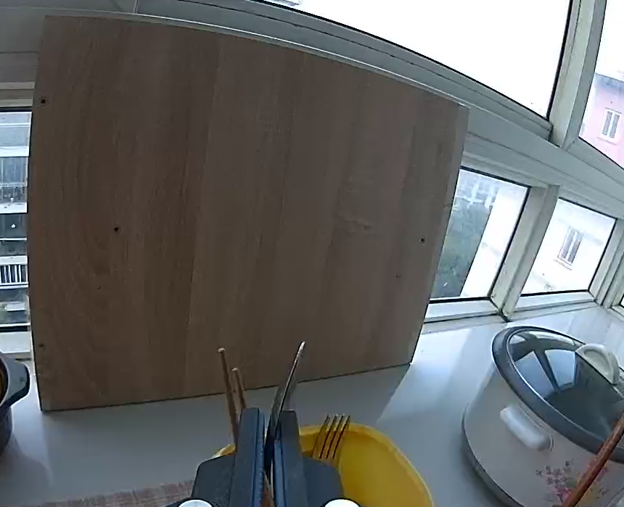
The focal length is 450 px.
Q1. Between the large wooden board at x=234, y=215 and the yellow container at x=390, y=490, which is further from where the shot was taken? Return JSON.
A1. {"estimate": "large wooden board"}

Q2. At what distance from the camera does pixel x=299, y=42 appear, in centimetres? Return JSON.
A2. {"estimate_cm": 51.7}

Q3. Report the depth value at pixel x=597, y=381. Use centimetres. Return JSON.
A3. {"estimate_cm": 44.5}

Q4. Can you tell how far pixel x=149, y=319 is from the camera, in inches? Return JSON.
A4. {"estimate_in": 17.7}

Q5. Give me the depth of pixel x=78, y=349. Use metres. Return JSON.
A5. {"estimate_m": 0.414}

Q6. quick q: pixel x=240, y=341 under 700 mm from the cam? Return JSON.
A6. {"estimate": true}

